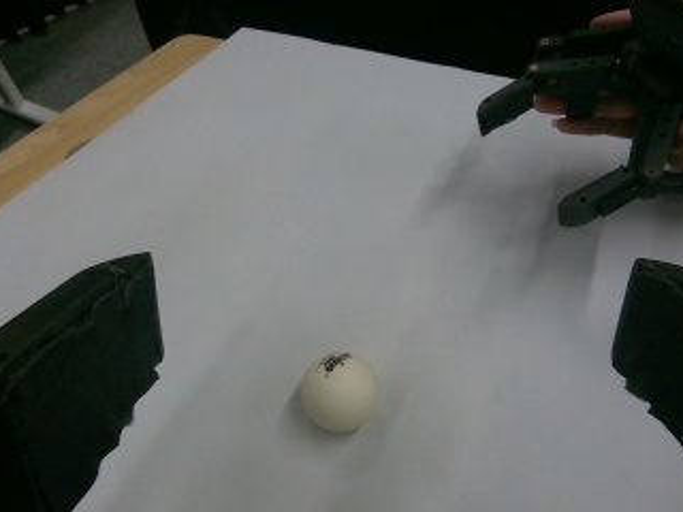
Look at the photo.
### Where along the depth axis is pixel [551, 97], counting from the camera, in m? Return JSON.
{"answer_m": 0.304}

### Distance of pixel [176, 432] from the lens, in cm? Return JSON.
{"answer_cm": 24.7}

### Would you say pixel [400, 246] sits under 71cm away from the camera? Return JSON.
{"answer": true}

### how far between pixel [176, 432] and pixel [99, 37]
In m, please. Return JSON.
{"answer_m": 2.070}

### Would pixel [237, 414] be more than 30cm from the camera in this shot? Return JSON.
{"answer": false}

